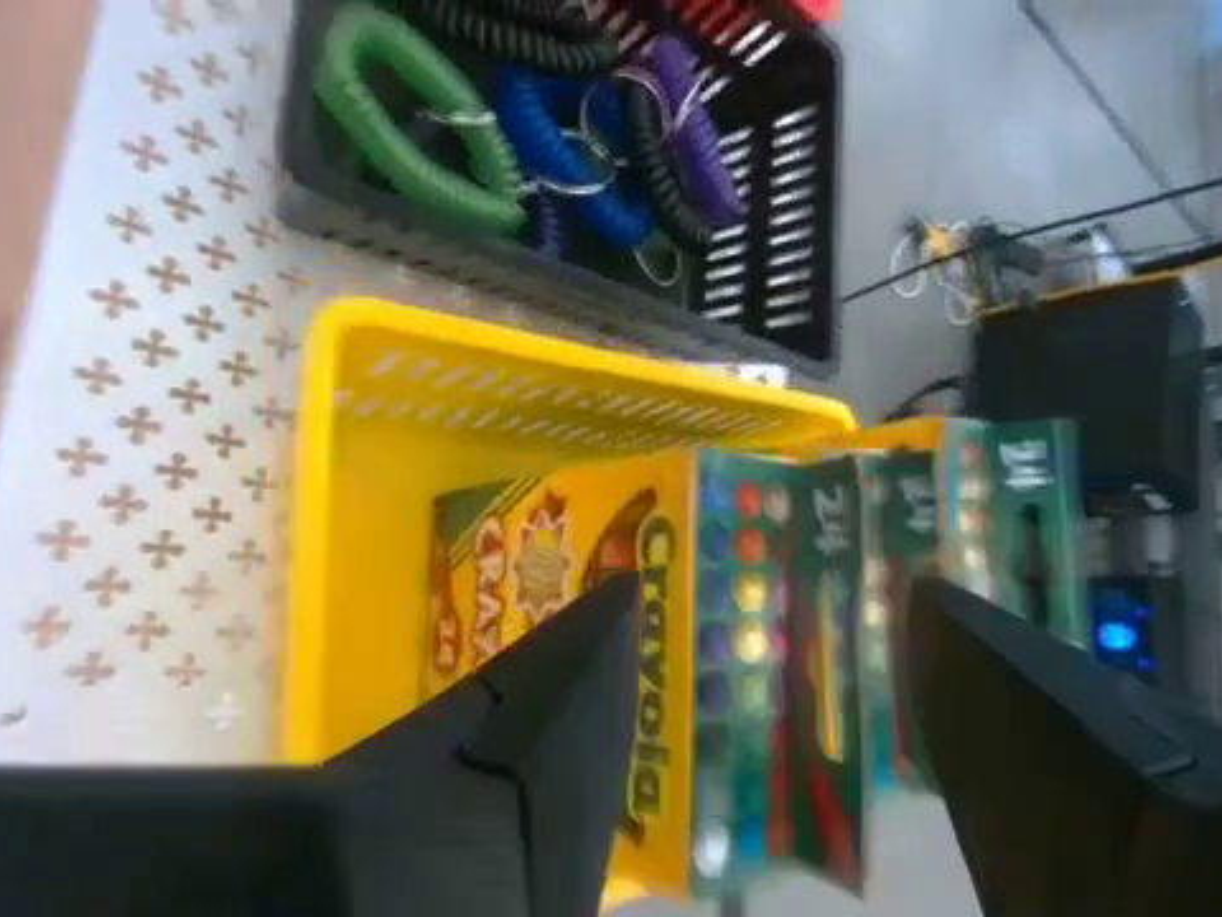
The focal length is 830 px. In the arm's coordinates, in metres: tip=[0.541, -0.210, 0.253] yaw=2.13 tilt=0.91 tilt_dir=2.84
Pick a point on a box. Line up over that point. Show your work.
Box: at (665, 513)
Going straight down, the gripper lands at: (395, 607)
Error right in the image ~ 0.006 m
Error up in the image ~ 0.015 m
Image right, in the arm's axes = (cos(yaw), sin(yaw)) = (cos(2.13), sin(2.13)) = (-0.531, 0.848)
Image up, in the arm's axes = (-sin(yaw), cos(yaw)) = (-0.848, -0.531)
Move = error right * image right + error up * image up = 0.006 * (-0.531, 0.848) + 0.015 * (-0.848, -0.531) = (-0.016, -0.003) m
Goal = tip + move = (0.541, -0.210) + (-0.016, -0.003) = (0.525, -0.213) m
Length of the move = sqrt((-0.016)**2 + (-0.003)**2) = 0.016 m
Lined up to begin with (within 0.02 m)? 0.016 < 0.02, so yes
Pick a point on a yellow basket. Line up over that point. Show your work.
Yellow basket: at (451, 403)
Going straight down, the gripper lands at: (395, 607)
Error right in the image ~ -0.002 m
Error up in the image ~ 0.044 m
Image right, in the arm's axes = (cos(yaw), sin(yaw)) = (cos(2.13), sin(2.13)) = (-0.531, 0.848)
Image up, in the arm's axes = (-sin(yaw), cos(yaw)) = (-0.848, -0.531)
Move = error right * image right + error up * image up = -0.002 * (-0.531, 0.848) + 0.044 * (-0.848, -0.531) = (-0.036, -0.025) m
Goal = tip + move = (0.541, -0.210) + (-0.036, -0.025) = (0.505, -0.235) m
Length of the move = sqrt((-0.036)**2 + (-0.025)**2) = 0.044 m
Lined up to begin with (within 0.02 m)? 0.044 >= 0.02, so no
